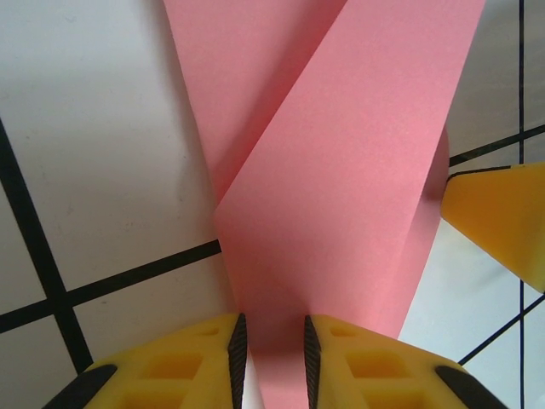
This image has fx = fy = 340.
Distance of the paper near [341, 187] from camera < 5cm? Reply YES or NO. NO.
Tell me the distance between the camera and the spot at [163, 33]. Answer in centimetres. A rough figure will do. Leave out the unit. 8
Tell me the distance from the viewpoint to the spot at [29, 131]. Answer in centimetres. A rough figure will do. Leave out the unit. 7
